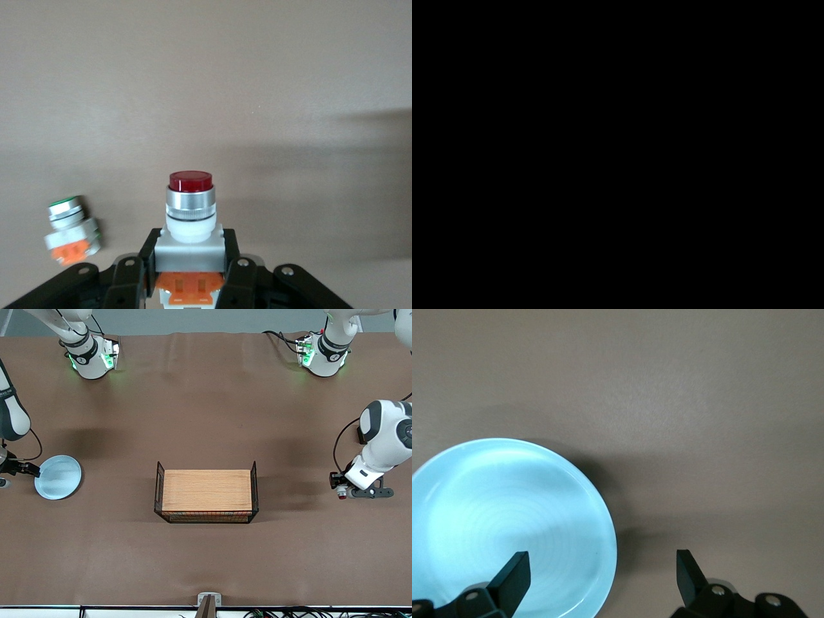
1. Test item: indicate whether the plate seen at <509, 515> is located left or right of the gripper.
left
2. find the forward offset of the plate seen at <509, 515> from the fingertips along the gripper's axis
5.5cm
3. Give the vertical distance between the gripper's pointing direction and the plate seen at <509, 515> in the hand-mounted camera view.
up by 0.9cm
